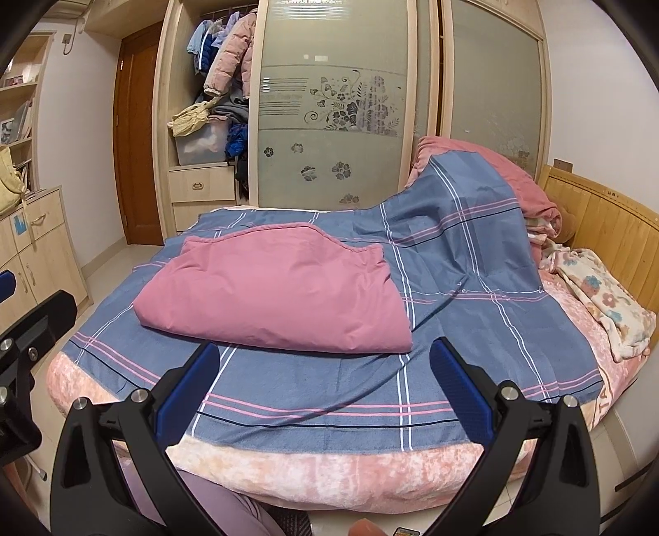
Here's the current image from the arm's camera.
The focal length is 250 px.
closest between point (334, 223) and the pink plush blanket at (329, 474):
the pink plush blanket at (329, 474)
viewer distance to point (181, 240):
82.3 cm
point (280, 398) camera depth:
34.1 cm
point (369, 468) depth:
24.6 cm
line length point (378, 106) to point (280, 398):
127.4 cm
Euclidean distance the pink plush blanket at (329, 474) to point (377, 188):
126.5 cm
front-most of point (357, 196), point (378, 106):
point (378, 106)
